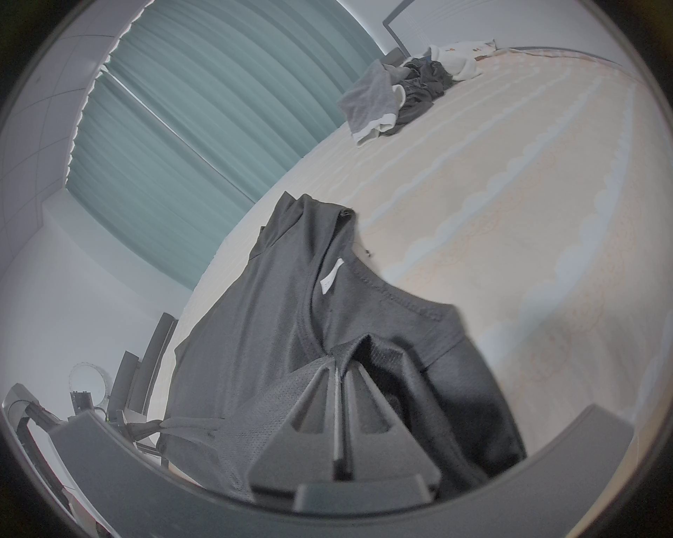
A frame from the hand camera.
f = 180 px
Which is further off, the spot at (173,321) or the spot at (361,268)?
The spot at (173,321).
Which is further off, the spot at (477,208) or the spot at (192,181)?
The spot at (192,181).
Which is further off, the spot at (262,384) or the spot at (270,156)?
The spot at (270,156).
